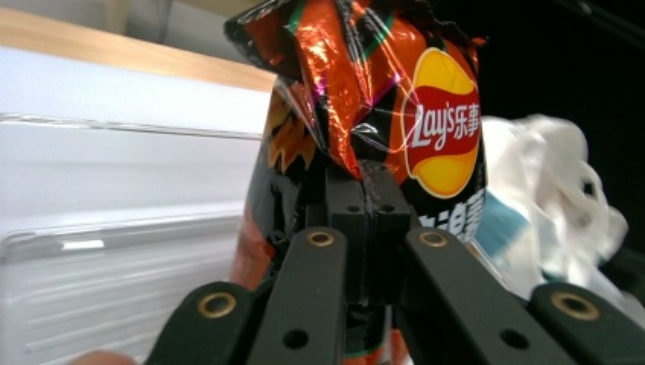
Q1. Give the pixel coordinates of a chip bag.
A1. (381, 114)

